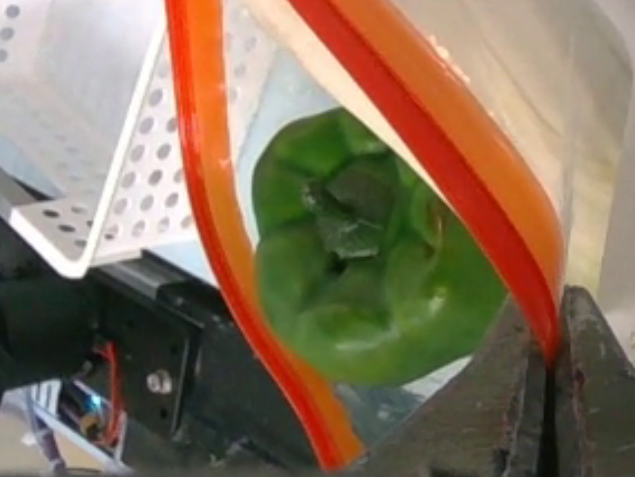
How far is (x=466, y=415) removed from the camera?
0.301 feet

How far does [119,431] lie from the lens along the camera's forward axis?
63.1 cm

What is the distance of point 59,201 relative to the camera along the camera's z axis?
56.2cm

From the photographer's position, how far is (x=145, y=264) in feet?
1.989

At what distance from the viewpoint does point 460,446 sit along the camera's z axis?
0.083 metres

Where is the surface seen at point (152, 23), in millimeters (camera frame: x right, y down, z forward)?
(-90, -123, 578)

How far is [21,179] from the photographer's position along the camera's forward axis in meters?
0.582

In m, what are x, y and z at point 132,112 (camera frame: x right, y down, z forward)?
(-0.080, -0.057, 0.461)

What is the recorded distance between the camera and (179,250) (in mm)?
570

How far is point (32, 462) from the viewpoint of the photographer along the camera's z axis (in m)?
0.705

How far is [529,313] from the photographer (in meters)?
0.118

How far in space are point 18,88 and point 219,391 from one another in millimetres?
234

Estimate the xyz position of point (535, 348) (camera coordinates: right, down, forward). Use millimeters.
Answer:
(25, 13, 110)
